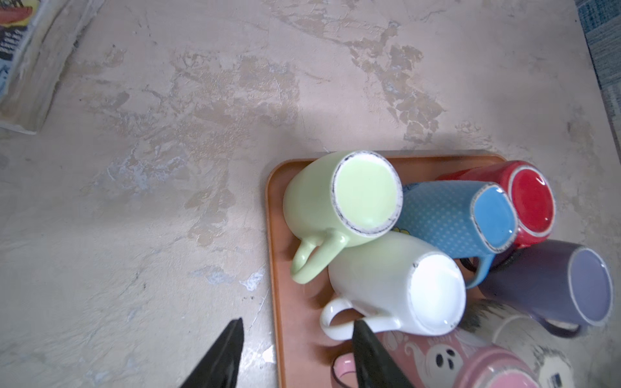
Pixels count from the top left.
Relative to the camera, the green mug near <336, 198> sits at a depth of 14.6 cm.
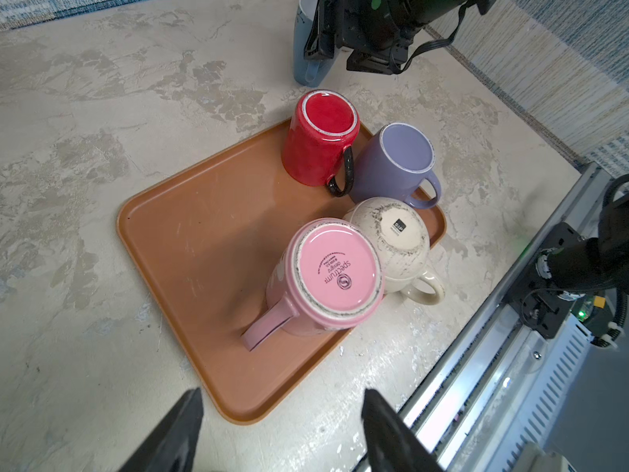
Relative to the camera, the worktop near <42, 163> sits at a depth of 28.4 cm.
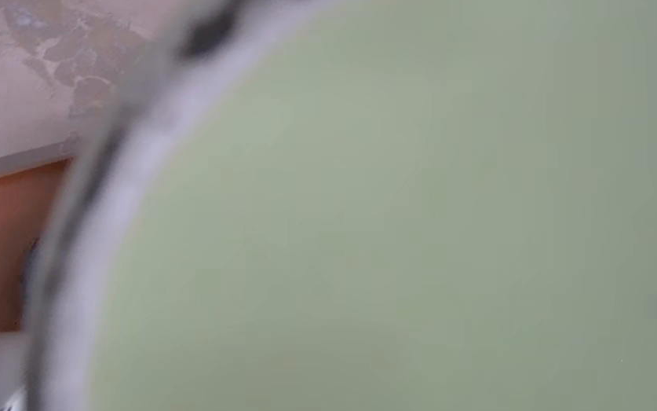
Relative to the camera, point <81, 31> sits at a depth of 36.4 cm.
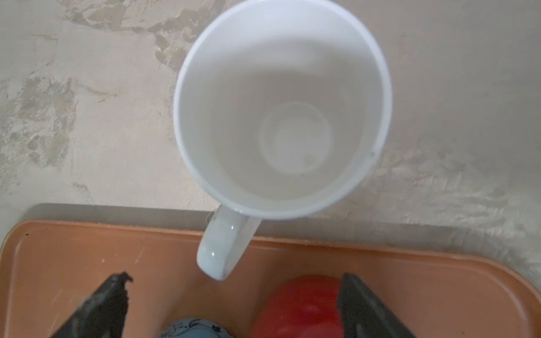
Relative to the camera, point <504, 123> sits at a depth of 18.9 cm.
